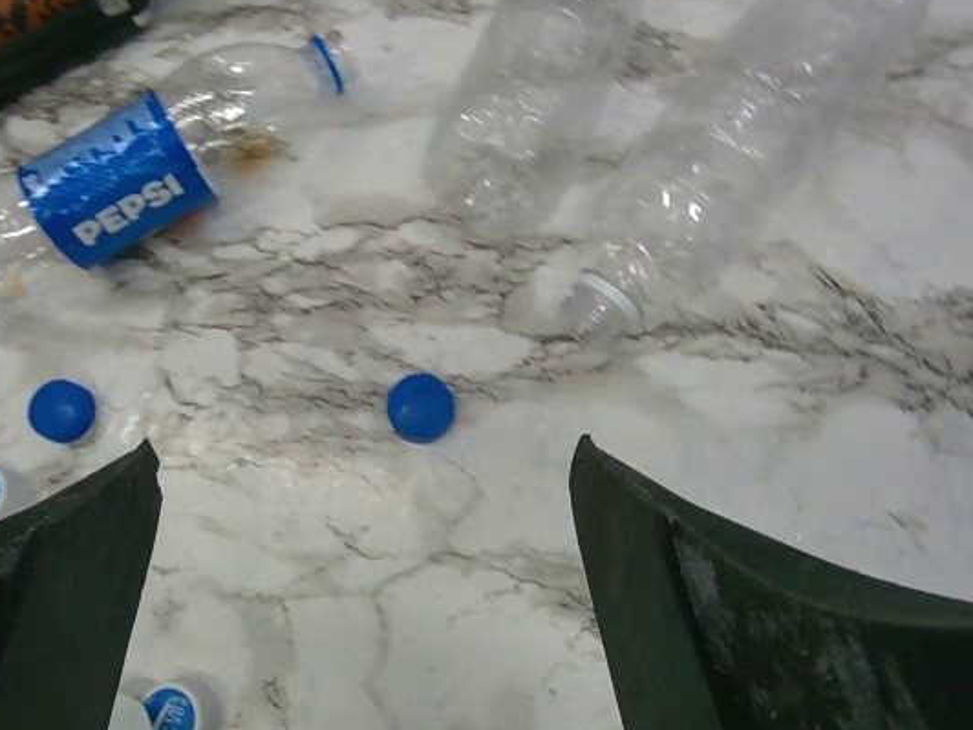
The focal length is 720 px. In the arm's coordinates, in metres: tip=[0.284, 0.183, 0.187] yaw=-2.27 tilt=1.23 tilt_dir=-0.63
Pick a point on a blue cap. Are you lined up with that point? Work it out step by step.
Blue cap: at (423, 407)
Going straight down, the gripper lands at: (449, 554)
Offset right in the picture ~ -0.008 m
Offset up in the picture ~ 0.062 m
Picture right, in the arm's axes = (cos(yaw), sin(yaw)) = (cos(-2.27), sin(-2.27)) = (-0.644, -0.765)
Picture up, in the arm's axes = (-sin(yaw), cos(yaw)) = (0.765, -0.644)
Move = offset right * picture right + offset up * picture up = -0.008 * (-0.644, -0.765) + 0.062 * (0.765, -0.644) = (0.053, -0.034) m
Goal = tip + move = (0.284, 0.183) + (0.053, -0.034) = (0.337, 0.149) m
Distance to move = sqrt(0.053**2 + (-0.034)**2) = 0.063 m
Lined up (within 0.02 m)? 0.063 >= 0.02, so no
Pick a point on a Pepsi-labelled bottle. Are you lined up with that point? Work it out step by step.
Pepsi-labelled bottle: at (116, 205)
Going straight down, the gripper lands at: (449, 554)
Offset right in the picture ~ -0.145 m
Offset up in the picture ~ 0.157 m
Picture right, in the arm's axes = (cos(yaw), sin(yaw)) = (cos(-2.27), sin(-2.27)) = (-0.644, -0.765)
Picture up, in the arm's axes = (-sin(yaw), cos(yaw)) = (0.765, -0.644)
Move = offset right * picture right + offset up * picture up = -0.145 * (-0.644, -0.765) + 0.157 * (0.765, -0.644) = (0.213, 0.010) m
Goal = tip + move = (0.284, 0.183) + (0.213, 0.010) = (0.497, 0.193) m
Distance to move = sqrt(0.213**2 + 0.010**2) = 0.213 m
Lined up (within 0.02 m)? 0.213 >= 0.02, so no
